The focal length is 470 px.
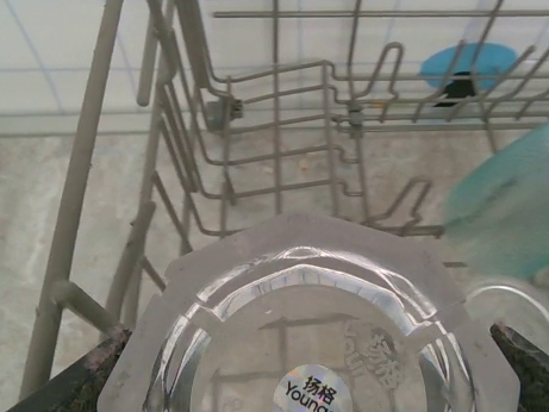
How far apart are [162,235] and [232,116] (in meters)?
0.113

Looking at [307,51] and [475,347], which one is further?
[307,51]

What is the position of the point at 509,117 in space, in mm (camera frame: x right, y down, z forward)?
(217, -82, 414)

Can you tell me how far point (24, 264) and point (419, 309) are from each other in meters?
0.357

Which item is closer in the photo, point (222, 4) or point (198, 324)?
point (198, 324)

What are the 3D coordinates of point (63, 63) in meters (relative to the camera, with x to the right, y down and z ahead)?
(-0.180, -0.122, 0.407)

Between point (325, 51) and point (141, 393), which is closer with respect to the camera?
point (141, 393)

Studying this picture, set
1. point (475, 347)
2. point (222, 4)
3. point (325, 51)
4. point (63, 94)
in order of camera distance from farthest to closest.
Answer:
point (63, 94), point (325, 51), point (222, 4), point (475, 347)

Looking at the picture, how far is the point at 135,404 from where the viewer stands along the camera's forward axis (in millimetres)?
78

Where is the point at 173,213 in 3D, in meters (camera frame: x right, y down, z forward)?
(-0.080, 0.006, 0.377)

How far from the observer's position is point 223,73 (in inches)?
16.31

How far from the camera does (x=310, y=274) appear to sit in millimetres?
85

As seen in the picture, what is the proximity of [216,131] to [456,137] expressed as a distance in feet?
0.698

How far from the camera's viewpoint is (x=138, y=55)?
399mm

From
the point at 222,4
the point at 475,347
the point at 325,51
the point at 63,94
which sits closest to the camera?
the point at 475,347

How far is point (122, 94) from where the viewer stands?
0.439 m

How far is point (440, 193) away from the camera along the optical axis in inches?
15.08

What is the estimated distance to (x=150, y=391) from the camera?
0.080 meters

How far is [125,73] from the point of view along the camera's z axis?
41.6cm

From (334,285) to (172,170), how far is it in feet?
1.093

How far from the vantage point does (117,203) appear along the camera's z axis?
388 millimetres

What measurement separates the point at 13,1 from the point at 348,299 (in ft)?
1.241

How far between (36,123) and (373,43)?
31.5 centimetres
